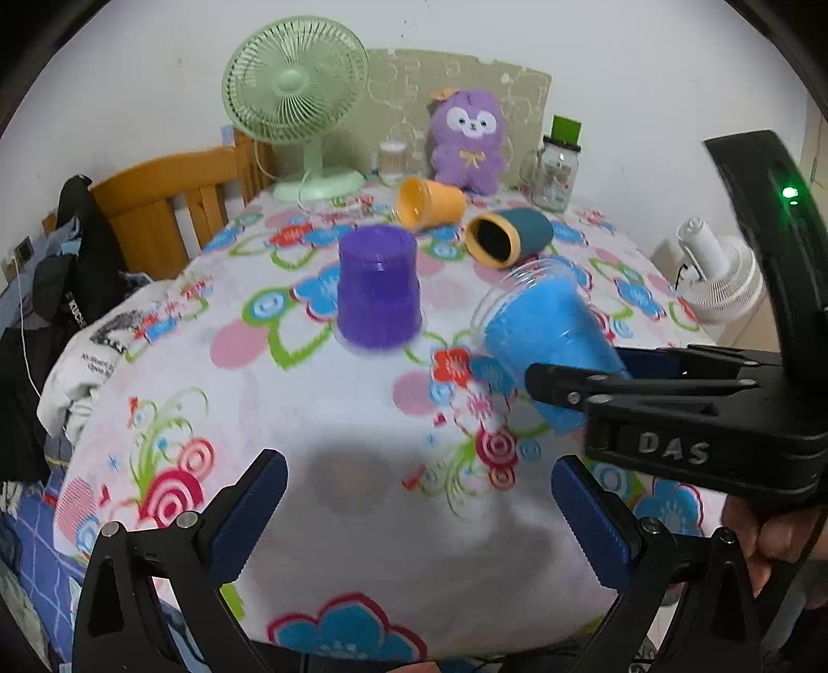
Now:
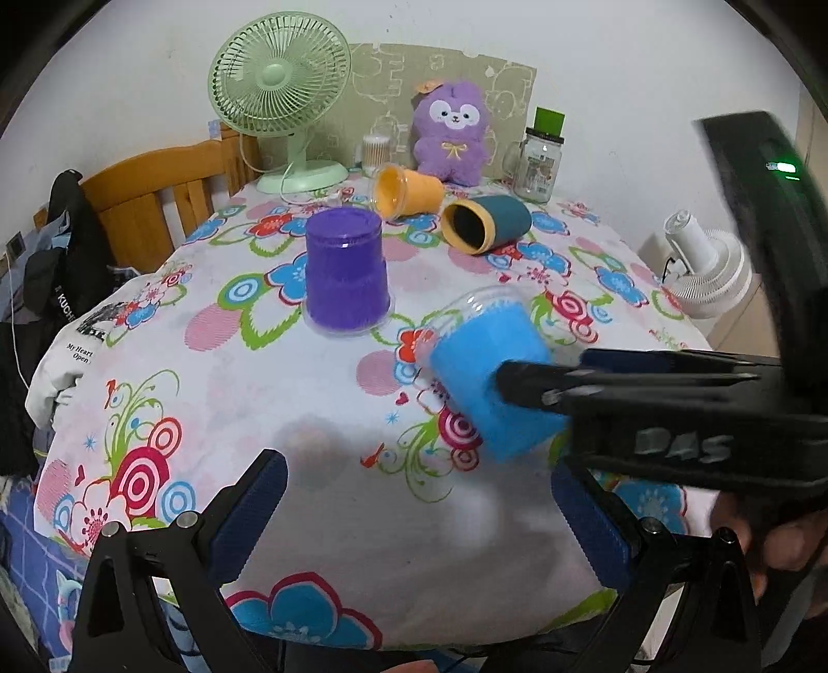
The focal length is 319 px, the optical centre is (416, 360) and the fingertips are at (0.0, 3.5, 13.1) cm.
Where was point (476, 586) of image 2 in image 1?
[513, 597]
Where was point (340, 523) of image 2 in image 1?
[384, 544]
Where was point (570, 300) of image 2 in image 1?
[593, 314]
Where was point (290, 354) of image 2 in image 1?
[322, 373]
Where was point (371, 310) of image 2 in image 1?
[404, 329]
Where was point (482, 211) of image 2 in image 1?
[507, 226]
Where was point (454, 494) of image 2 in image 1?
[492, 512]
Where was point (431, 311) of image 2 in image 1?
[462, 329]
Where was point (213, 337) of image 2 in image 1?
[241, 355]
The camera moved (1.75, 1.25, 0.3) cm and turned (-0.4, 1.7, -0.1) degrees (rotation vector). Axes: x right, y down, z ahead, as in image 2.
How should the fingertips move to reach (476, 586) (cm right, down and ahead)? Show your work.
Same point in image 1: (513, 597)
Lens distortion: too large to triangulate
Estimated depth ≈ 12.7 cm
Right of the camera ≈ 3.0 cm
Down from the camera ≈ 11.2 cm
From the fingertips = (right, down, depth) - fingertips = (3.0, 11.2, 12.7) - (0.0, 3.5, 13.1) = (3.0, 7.7, -0.4) cm
Is that point where the fingertips would close? no
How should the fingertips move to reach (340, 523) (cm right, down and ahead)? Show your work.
Same point in image 1: (384, 544)
Lens distortion: too large to triangulate
Estimated depth ≈ 14.5 cm
Right of the camera ≈ -3.9 cm
Down from the camera ≈ 8.3 cm
From the fingertips = (right, down, depth) - fingertips = (-3.9, 8.3, 14.5) - (0.0, 3.5, 13.1) = (-3.9, 4.8, 1.4) cm
Is that point where the fingertips would close? no
